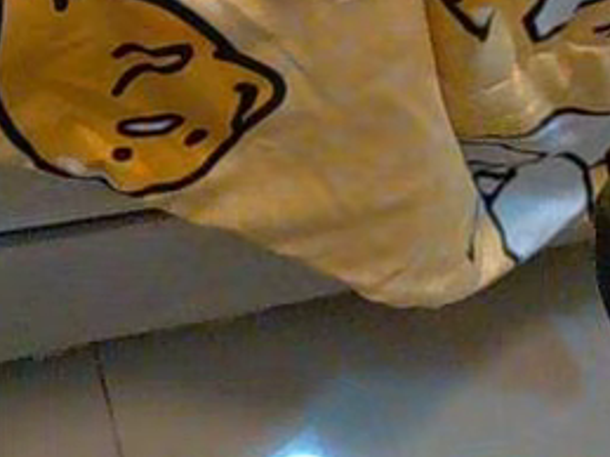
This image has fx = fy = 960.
Estimate the real-world distance between pixel <158, 432> and pixel <236, 69>.
Answer: About 47.9 centimeters.
Which has the larger depth value, pixel <326, 382> or pixel <535, 8>?
Answer: Pixel <326, 382>.
How far from the camera would you say pixel <71, 436> is?
Answer: About 79.4 centimeters.
What's the distance from my viewpoint to pixel <158, 432>?
Answer: About 82.0 centimeters.
Along the viewing direction, how far away is pixel <432, 389>?
Answer: About 91.0 centimeters.
Tell me the distance from the camera to pixel <467, 5>.
Answer: About 41.0 centimeters.
In this picture, how far from the camera is pixel <236, 69>?
Answer: About 41.7 centimeters.
